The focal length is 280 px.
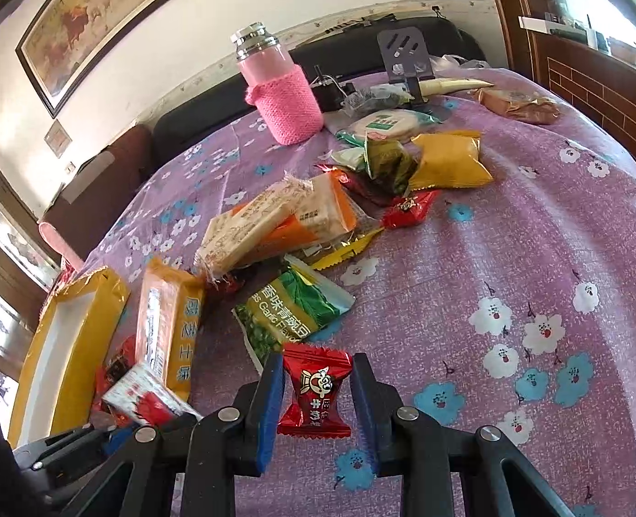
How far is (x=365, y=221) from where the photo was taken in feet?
0.613

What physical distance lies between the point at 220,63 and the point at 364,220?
167.9cm

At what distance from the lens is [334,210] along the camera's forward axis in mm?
175

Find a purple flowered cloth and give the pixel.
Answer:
(583,212)

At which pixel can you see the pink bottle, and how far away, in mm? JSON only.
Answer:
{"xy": [283, 98], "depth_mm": 318}

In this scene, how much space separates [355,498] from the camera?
0.299ft

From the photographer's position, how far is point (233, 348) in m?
0.175

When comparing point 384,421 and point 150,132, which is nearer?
point 384,421

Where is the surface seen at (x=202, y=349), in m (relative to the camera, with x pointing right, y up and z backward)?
(-0.084, -0.064, -0.183)

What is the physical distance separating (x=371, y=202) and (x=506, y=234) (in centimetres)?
10.3

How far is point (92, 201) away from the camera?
43.35 inches

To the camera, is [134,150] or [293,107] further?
[134,150]

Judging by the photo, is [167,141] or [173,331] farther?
[167,141]

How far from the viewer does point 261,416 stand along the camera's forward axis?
70mm

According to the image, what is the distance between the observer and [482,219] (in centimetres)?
16.8

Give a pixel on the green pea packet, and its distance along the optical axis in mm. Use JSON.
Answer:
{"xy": [290, 313], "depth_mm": 157}

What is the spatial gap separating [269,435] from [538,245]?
176 millimetres

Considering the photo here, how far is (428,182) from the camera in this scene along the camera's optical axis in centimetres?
19.7

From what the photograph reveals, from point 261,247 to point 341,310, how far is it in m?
0.065

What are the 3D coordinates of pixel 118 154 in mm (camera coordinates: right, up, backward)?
(-1162, 651, -1269)
